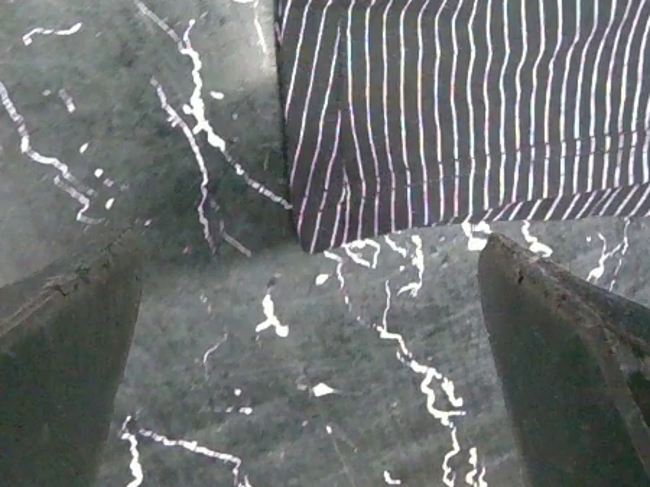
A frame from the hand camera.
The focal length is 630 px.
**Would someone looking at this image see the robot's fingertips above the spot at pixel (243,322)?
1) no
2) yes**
2

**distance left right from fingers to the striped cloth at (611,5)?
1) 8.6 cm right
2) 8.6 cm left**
1

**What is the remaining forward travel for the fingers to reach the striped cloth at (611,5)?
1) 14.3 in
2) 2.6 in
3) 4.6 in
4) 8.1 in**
2

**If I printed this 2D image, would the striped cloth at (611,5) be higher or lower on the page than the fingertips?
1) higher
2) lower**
1

